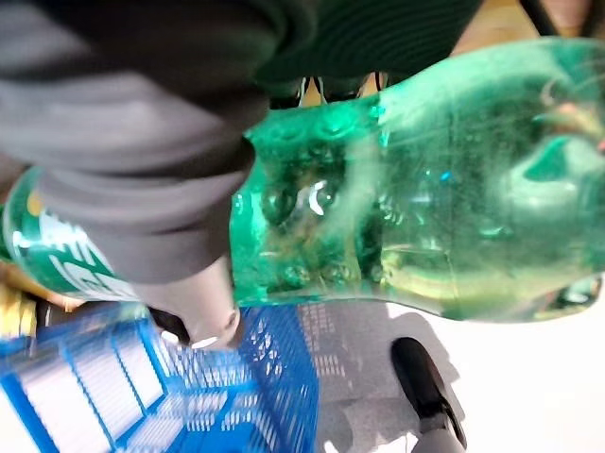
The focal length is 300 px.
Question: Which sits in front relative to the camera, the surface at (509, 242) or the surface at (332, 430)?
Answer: surface at (509, 242)

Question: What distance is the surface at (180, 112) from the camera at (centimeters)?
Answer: 4.8

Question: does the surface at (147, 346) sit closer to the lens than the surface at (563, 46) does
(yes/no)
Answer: no

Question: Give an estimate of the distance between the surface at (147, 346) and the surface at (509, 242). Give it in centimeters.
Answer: 64.9

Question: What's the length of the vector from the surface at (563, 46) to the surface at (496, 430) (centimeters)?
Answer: 71.4

